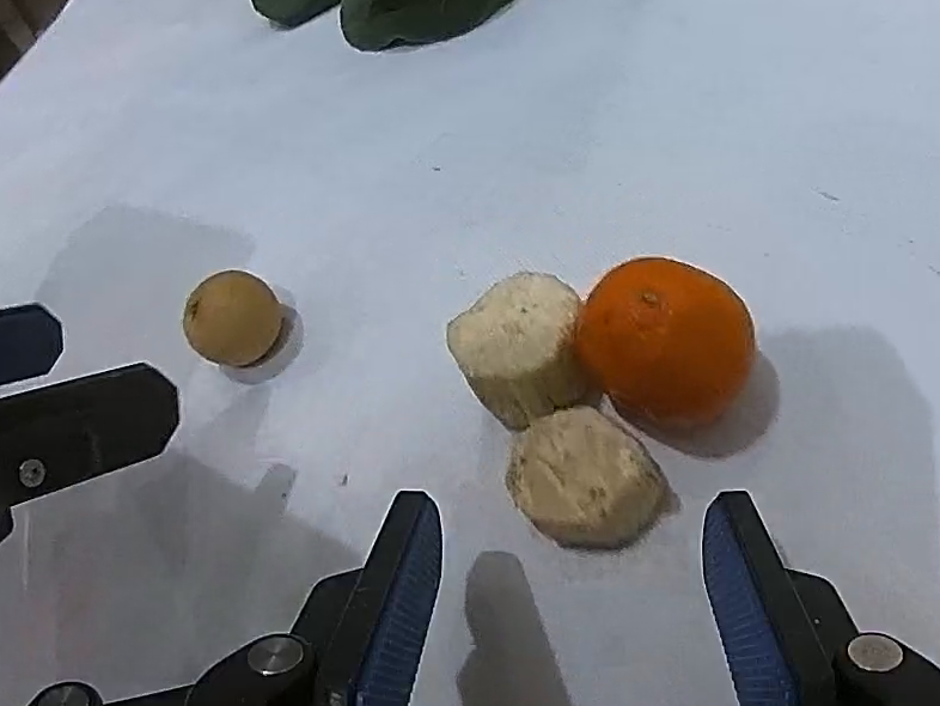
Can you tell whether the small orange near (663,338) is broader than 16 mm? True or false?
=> true
